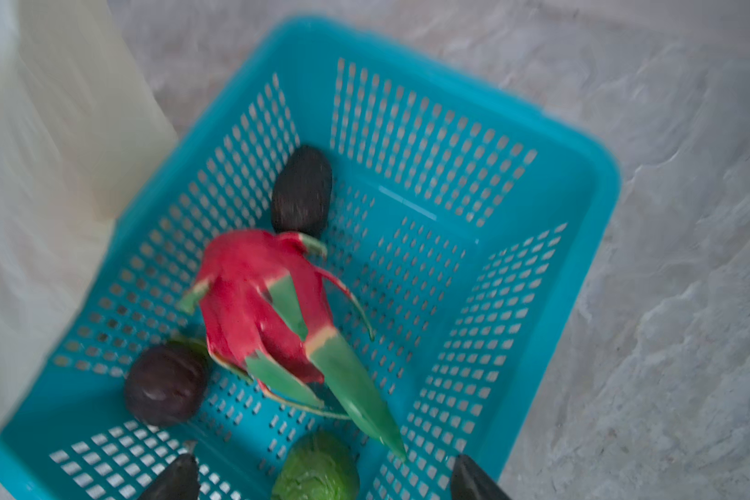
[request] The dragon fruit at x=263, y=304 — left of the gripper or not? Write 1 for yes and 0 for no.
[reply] 1
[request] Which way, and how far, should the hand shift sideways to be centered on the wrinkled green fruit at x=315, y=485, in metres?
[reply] 0.01 metres left, more or less.
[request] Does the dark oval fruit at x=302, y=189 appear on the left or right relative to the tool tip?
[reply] Going by the photo, left.
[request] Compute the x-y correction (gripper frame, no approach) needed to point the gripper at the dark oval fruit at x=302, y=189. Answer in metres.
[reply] It's 0.02 metres left and 0.04 metres up.
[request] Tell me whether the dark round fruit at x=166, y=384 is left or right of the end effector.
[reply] Left for the dark round fruit at x=166, y=384.
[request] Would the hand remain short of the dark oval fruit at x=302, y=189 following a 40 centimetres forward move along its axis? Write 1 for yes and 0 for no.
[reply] 0
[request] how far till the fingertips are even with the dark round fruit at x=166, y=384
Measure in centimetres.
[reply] Close to 11 centimetres.
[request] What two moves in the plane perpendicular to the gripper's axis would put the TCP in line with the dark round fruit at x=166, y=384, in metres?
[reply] It's 0.12 metres left and 0.07 metres down.
